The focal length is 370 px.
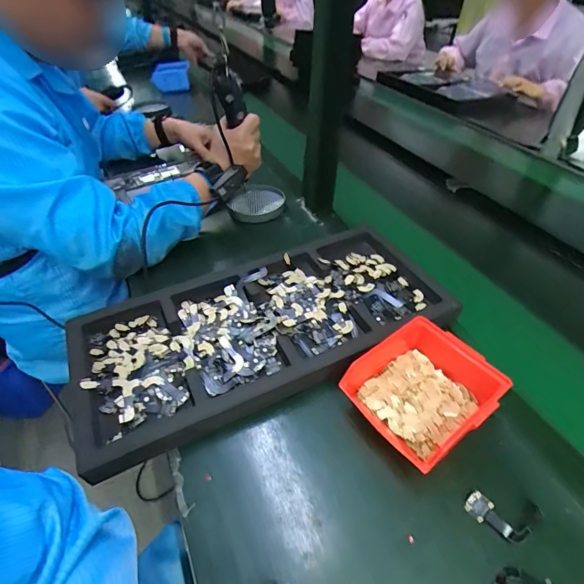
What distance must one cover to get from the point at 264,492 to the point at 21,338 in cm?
62.6

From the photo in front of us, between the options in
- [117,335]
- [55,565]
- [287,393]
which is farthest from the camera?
[117,335]

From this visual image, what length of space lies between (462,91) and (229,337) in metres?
1.257

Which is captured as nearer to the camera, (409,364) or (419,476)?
(419,476)

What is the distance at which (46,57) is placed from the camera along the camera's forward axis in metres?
0.545

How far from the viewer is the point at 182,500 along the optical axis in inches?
14.22

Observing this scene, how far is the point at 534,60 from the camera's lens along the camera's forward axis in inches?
47.50

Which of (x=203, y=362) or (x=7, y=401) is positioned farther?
(x=7, y=401)

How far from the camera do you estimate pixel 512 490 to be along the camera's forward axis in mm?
362

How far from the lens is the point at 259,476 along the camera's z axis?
376 mm

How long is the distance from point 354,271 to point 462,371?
0.722 feet

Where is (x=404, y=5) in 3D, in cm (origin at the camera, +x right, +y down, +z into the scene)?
(45.8, -116.9, 151.1)

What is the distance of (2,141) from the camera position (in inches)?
18.67

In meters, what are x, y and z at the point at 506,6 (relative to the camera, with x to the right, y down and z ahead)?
(0.680, -0.907, 1.177)

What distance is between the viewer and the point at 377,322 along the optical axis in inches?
19.80

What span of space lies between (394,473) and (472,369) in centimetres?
14.0

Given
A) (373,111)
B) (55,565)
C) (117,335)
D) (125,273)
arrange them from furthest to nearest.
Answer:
(373,111)
(125,273)
(117,335)
(55,565)

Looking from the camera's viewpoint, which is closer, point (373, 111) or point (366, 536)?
point (366, 536)

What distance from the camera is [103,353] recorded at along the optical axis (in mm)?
478

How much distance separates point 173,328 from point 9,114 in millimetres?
342

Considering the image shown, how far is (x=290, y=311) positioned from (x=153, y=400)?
0.677ft

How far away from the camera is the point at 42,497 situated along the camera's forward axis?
0.267 meters

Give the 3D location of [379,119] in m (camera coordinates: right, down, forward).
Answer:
(0.379, -0.742, 1.596)
